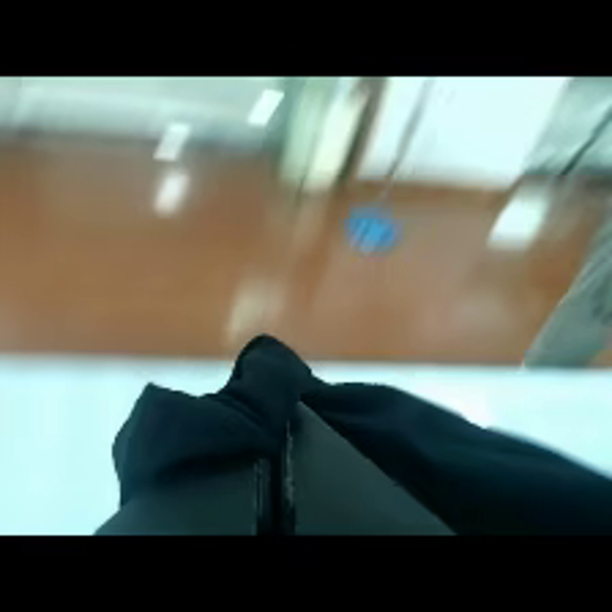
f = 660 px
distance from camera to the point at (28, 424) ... 73.7 cm
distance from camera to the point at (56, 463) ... 71.2 cm
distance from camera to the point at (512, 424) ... 93.2 cm
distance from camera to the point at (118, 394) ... 80.1 cm
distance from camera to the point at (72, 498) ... 68.6 cm
